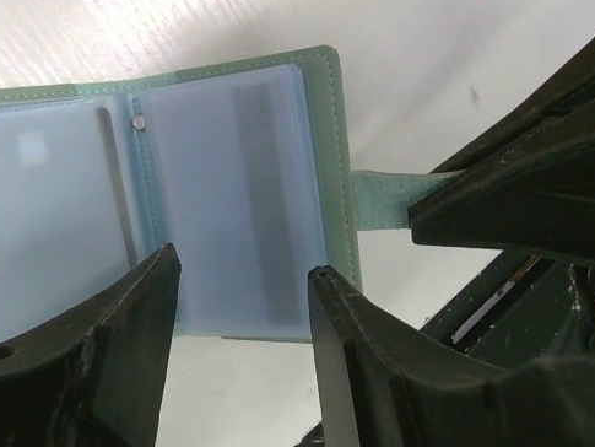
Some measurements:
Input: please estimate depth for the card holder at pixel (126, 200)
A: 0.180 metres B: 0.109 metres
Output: A: 0.180 metres
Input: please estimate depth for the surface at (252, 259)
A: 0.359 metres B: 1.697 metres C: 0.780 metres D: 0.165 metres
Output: D: 0.165 metres
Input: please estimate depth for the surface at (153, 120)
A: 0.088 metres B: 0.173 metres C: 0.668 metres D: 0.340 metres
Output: B: 0.173 metres
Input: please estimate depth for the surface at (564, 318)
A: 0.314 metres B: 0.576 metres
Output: A: 0.314 metres
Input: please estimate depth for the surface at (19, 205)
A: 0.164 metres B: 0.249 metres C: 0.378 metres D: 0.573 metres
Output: A: 0.164 metres
